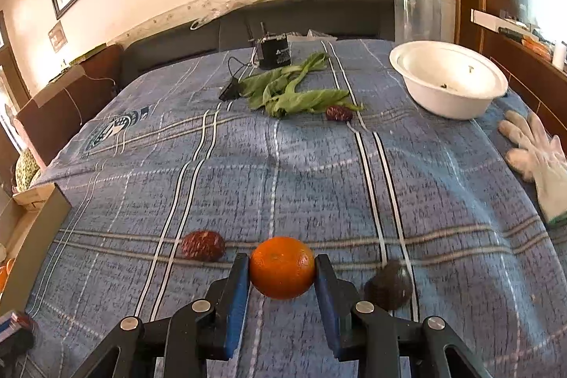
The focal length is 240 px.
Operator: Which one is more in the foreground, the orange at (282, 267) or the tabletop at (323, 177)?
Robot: The orange
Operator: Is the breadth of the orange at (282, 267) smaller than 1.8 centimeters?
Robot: No
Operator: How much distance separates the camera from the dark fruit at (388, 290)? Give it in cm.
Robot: Around 10.3 centimeters
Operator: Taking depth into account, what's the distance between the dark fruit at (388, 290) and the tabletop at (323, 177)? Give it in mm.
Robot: Around 98 millimeters
